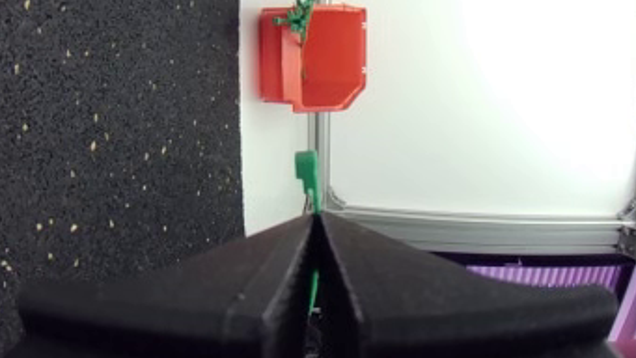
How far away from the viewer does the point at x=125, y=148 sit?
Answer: 30.4 cm.
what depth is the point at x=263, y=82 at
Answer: 58.0 cm.
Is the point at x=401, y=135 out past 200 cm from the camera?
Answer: No.
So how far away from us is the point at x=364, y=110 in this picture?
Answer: 86.5 cm.
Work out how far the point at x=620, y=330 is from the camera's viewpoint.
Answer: 224.4 cm.
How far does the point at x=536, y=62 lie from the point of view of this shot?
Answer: 74.7 cm.
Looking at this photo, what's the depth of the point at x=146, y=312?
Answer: 4.1 cm.
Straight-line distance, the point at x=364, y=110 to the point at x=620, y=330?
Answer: 271.4 cm.
